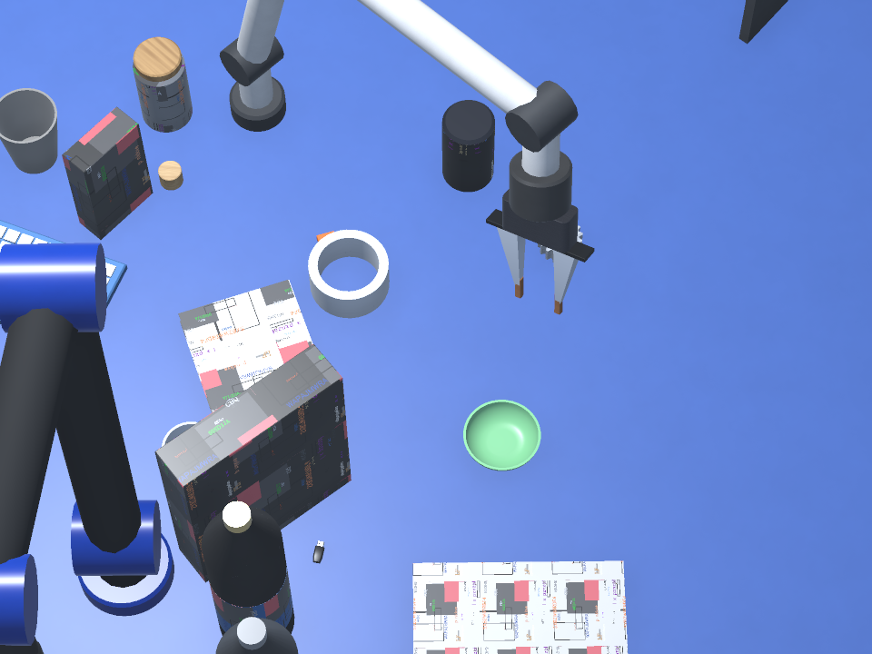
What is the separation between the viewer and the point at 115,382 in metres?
3.00

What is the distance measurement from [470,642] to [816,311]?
24.52 inches

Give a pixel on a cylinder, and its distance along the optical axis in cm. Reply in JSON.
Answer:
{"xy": [170, 175], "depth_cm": 311.0}

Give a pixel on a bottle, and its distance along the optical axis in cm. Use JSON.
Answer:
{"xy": [247, 567], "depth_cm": 262.1}

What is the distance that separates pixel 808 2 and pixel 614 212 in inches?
16.59

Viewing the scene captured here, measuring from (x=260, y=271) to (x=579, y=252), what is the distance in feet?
1.55

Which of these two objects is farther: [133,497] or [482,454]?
[482,454]

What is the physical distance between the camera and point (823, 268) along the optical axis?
10.080 ft

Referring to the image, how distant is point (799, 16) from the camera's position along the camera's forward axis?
325.1 centimetres

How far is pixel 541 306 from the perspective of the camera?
3.05m

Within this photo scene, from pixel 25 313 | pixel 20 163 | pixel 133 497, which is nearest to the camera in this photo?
pixel 25 313

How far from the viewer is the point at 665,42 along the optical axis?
3.23 meters

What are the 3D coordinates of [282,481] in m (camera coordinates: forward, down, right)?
(2.804, 0.177, -0.175)

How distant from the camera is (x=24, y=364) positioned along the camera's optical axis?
2298 millimetres

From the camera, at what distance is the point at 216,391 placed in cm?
297.2

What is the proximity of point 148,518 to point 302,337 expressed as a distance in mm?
358

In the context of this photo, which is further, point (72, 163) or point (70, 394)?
point (72, 163)

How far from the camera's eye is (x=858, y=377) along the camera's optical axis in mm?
3001

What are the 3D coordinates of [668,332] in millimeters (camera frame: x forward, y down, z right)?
(3031, 7, 289)
